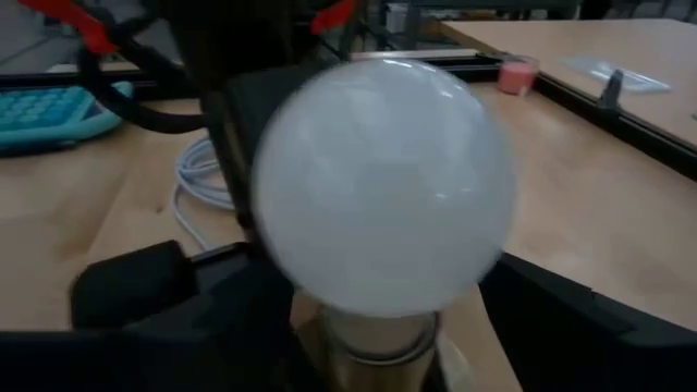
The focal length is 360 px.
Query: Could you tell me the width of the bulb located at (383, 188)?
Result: 5.4 cm.
